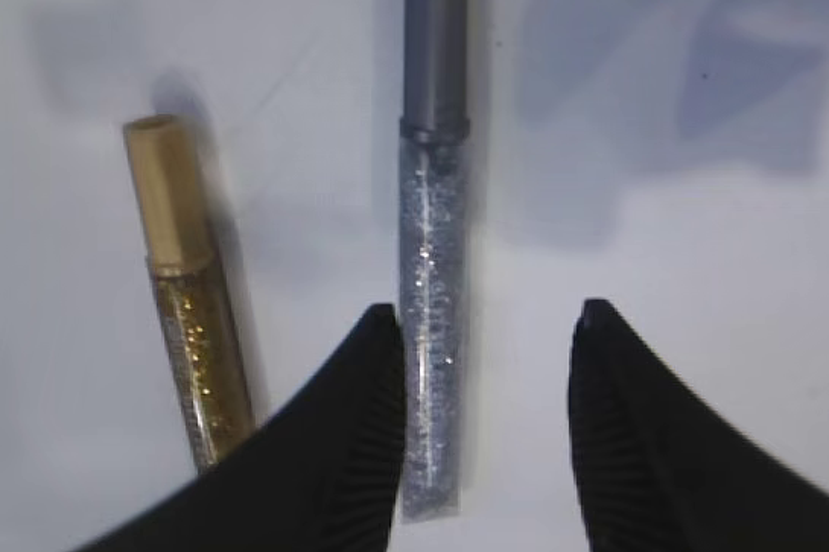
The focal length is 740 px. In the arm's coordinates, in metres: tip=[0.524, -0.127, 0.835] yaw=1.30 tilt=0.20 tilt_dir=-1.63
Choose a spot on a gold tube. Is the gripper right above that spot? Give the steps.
Gold tube: at (187, 303)
Spot straight below the gripper: (518, 198)
Gap right in the image ≈ -0.070 m
Gap up in the image ≈ -0.025 m
Image right, in the arm's axes = (cos(yaw), sin(yaw)) = (cos(1.30), sin(1.30)) = (0.267, 0.964)
Image up, in the arm's axes = (-sin(yaw), cos(yaw)) = (-0.964, 0.267)
Move = gap right × image right + gap up × image up = -0.070 × (0.267, 0.964) + (-0.025) × (-0.964, 0.267) = (0.005, -0.074) m
New position = tip + move = (0.524, -0.127) + (0.005, -0.074) = (0.529, -0.201) m
Distance to move = √(0.005² + (-0.074)²) = 0.074 m
Lined up (within 0.02 m)? 0.074 ≥ 0.02, so no
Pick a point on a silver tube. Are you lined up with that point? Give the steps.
Silver tube: at (429, 271)
Spot straight below the gripper: (518, 198)
Gap right in the image ≈ -0.017 m
Gap up in the image ≈ -0.014 m
Image right, in the arm's axes = (cos(yaw), sin(yaw)) = (cos(1.30), sin(1.30)) = (0.267, 0.964)
Image up, in the arm's axes = (-sin(yaw), cos(yaw)) = (-0.964, 0.267)
Move = gap right × image right + gap up × image up = -0.017 × (0.267, 0.964) + (-0.014) × (-0.964, 0.267) = (0.009, -0.020) m
New position = tip + move = (0.524, -0.127) + (0.009, -0.020) = (0.533, -0.147) m
Distance to move = √(0.009² + (-0.020)²) = 0.022 m
Lined up (within 0.02 m)? 0.022 ≥ 0.02, so no
